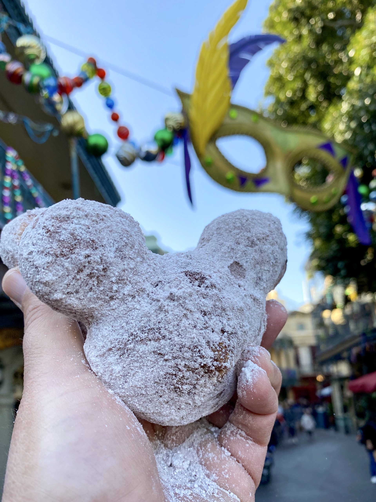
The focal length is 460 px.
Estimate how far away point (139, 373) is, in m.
1.008
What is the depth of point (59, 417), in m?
0.990
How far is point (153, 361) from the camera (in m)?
1.005
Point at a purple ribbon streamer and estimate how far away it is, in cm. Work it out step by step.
Position in the image: (187, 163)
Edges: (184, 129), (192, 205)
Size in pixels = sqrt((192 - 184)^2 + (205 - 129)^2) = 76 px
Actual size ≈ 50.0 cm
Depth = focal length * actual size / size in pixels = 460 * 50.0 / 76 = 302.6 cm
